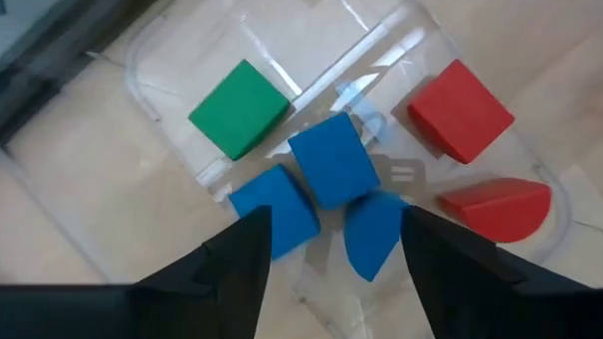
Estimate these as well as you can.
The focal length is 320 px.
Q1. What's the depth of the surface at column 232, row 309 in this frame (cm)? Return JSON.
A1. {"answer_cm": 6.9}

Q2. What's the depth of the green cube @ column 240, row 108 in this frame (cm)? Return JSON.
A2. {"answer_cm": 15.4}

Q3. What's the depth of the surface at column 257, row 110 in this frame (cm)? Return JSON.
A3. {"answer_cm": 15.3}

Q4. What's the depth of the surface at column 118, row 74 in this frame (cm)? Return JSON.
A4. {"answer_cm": 17.8}

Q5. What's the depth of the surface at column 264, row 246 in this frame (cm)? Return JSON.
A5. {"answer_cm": 9.2}

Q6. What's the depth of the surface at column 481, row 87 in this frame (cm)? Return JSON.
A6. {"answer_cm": 14.4}

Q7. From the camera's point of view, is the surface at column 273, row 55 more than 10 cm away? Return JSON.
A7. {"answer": true}

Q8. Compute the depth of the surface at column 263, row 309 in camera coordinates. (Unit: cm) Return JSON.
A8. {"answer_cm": 18.5}

